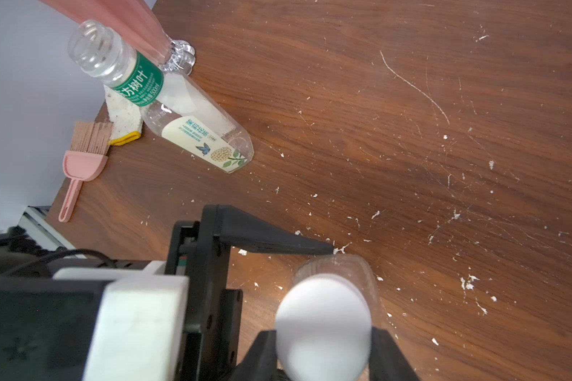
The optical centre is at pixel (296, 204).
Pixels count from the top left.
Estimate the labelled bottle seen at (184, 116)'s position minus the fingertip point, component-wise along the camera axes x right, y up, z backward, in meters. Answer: (-0.139, 0.141, -0.165)
